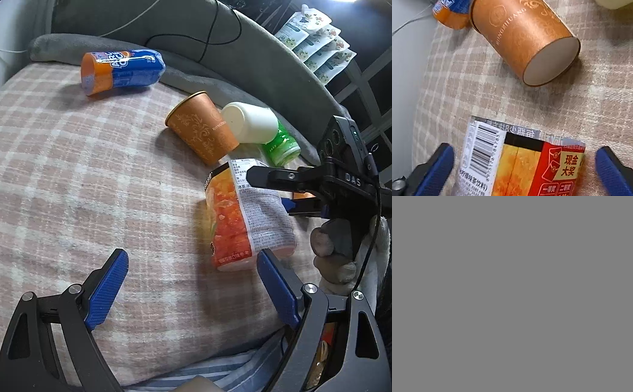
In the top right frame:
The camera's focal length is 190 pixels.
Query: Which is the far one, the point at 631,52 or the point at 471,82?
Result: The point at 471,82.
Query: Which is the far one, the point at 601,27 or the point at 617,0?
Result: The point at 601,27.
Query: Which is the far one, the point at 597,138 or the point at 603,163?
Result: The point at 597,138.
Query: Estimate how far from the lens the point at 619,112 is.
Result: 11.5 centimetres.
